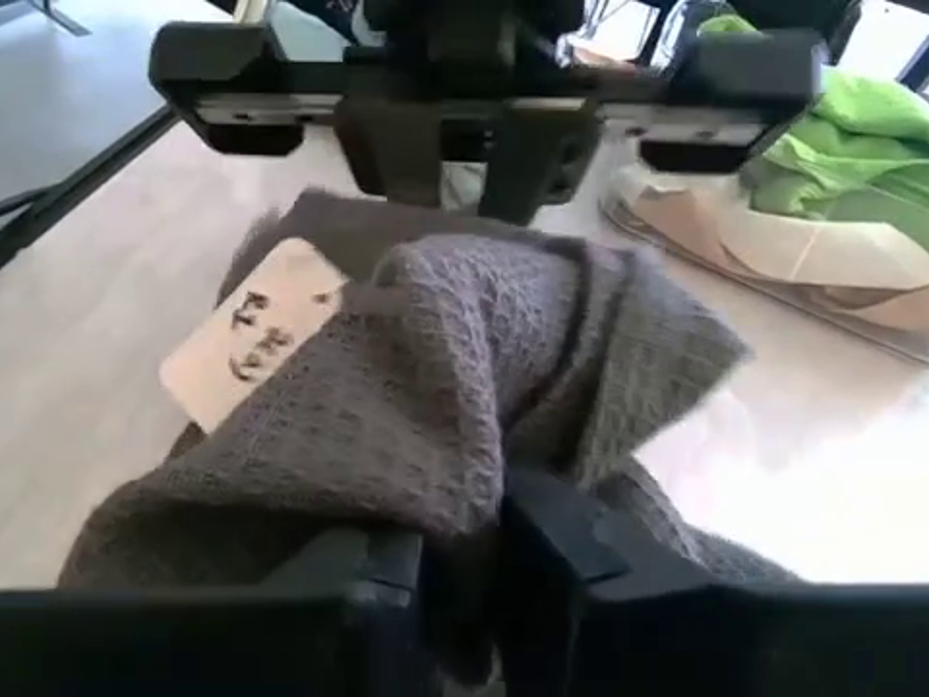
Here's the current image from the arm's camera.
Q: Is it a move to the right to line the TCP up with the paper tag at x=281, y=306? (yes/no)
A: No.
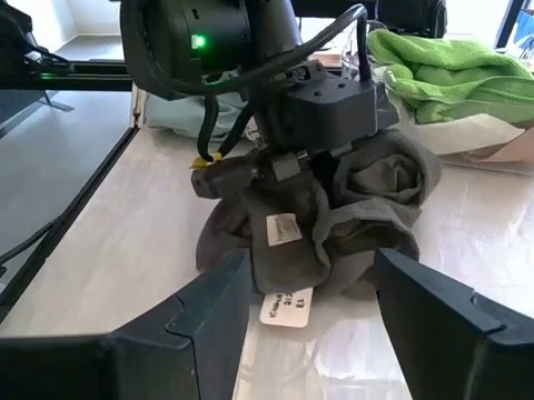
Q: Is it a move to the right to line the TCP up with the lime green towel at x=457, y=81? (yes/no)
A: Yes.
